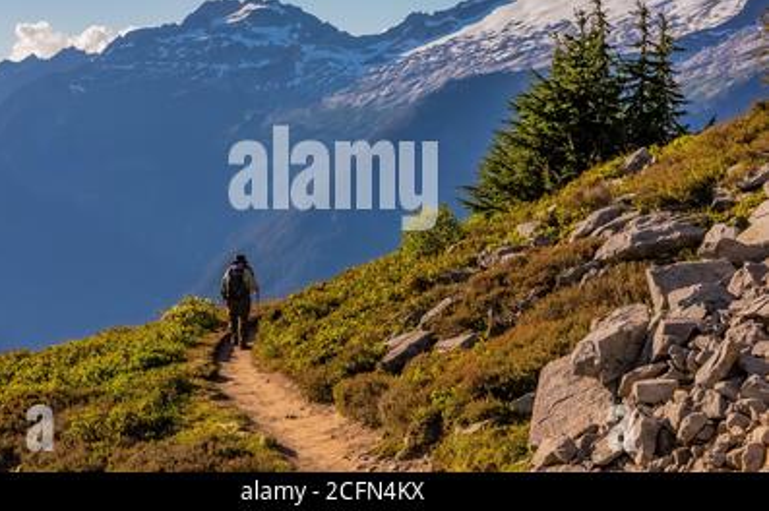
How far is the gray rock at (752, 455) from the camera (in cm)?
1159.4
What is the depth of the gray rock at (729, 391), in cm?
1282.0
